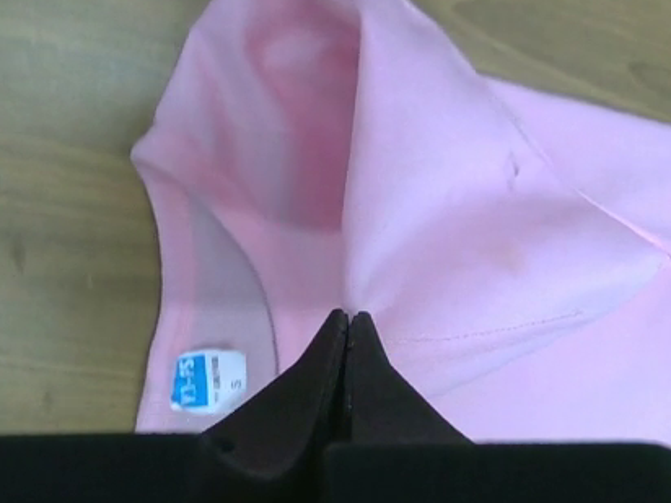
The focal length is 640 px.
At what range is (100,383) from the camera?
24.8 centimetres

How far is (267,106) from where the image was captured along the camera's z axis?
0.791ft

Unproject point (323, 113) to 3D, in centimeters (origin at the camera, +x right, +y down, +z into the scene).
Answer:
(-0.4, -5.2, 24.1)

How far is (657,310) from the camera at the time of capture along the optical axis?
0.322 metres

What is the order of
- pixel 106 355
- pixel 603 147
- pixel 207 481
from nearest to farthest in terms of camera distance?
pixel 207 481
pixel 106 355
pixel 603 147

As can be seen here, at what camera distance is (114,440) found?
3.4 cm

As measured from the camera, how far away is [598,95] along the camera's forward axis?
0.289m

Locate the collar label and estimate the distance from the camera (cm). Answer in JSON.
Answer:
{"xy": [204, 380], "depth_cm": 25.5}

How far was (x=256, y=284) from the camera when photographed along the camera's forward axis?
10.19 inches

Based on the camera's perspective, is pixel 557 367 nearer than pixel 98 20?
No

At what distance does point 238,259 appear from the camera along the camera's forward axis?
254mm

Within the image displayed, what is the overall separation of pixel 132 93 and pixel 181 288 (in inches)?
2.93

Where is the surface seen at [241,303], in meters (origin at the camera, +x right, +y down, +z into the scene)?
(-0.037, 0.021, 0.258)

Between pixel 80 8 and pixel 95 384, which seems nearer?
pixel 80 8

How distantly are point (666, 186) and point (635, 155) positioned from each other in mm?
24

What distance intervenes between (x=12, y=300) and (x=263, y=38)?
130 mm

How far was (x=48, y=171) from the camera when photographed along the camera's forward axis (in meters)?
0.229

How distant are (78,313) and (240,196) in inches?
2.88
